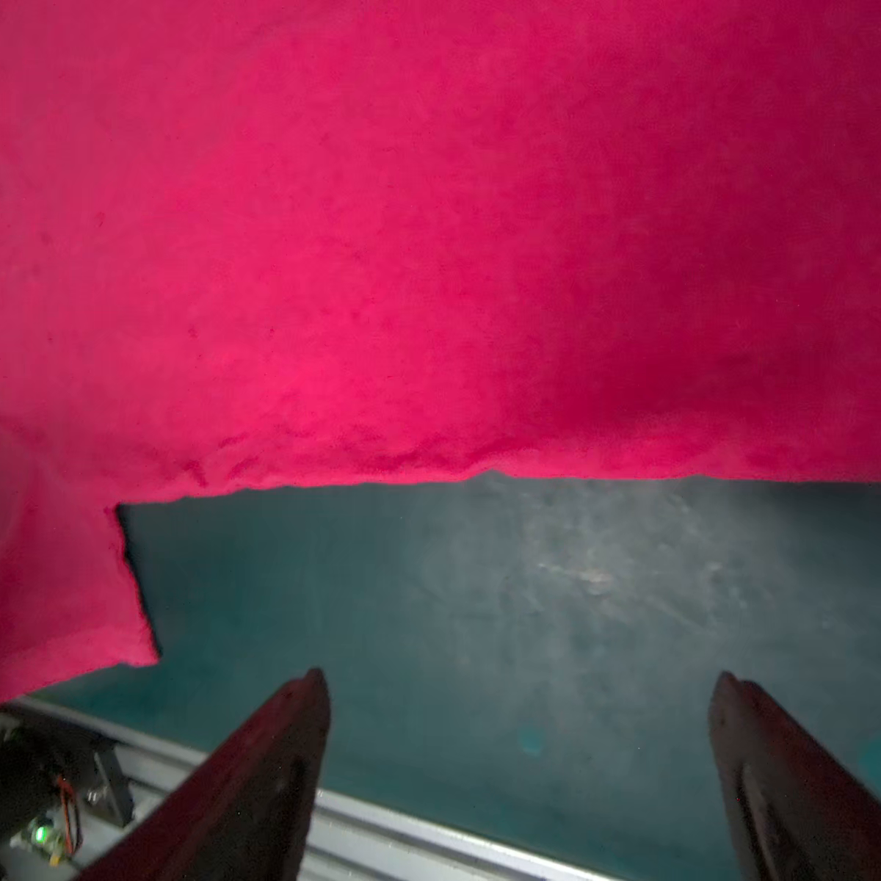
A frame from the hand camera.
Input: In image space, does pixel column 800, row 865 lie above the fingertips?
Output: no
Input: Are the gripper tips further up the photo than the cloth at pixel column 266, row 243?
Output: no
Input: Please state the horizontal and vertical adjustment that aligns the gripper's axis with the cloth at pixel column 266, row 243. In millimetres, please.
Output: 89 mm to the left, 65 mm up
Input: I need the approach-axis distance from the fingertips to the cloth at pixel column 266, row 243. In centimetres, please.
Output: 13.2 cm
